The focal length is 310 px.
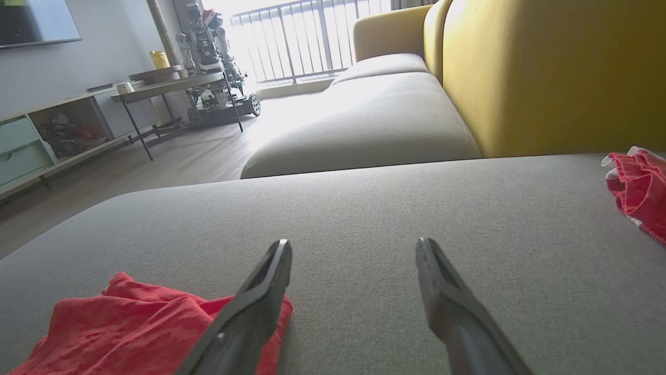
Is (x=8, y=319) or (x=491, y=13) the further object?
(x=491, y=13)

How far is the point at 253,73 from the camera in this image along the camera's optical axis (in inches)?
167.35

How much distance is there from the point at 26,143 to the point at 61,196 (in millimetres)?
348

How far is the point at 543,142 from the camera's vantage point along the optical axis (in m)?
0.554

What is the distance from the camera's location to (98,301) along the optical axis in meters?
0.264

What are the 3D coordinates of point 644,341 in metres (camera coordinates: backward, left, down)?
(-0.167, -0.197, 0.095)

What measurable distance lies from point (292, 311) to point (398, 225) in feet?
0.462

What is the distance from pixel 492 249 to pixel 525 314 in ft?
0.231

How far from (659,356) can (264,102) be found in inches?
156.16

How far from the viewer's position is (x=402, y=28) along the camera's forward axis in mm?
2650

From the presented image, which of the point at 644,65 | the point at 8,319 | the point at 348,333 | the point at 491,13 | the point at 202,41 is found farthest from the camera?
the point at 202,41

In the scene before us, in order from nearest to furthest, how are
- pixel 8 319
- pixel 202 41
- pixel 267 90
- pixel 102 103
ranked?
pixel 8 319 → pixel 102 103 → pixel 202 41 → pixel 267 90

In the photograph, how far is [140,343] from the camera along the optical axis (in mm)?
213

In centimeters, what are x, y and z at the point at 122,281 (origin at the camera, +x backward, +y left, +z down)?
(-28.6, 19.6, 8.8)

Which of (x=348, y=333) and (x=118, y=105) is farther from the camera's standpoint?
(x=118, y=105)

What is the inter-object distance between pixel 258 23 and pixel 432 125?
390.1 centimetres

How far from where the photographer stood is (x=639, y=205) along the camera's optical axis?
0.760 feet

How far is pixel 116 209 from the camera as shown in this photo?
1.806 ft

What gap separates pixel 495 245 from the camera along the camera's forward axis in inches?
10.55

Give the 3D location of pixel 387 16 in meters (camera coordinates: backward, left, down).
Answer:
(-2.677, -0.459, -1.404)

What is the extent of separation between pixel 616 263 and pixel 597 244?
0.025 meters

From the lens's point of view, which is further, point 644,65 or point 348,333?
point 644,65

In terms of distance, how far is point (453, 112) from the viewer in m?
0.851
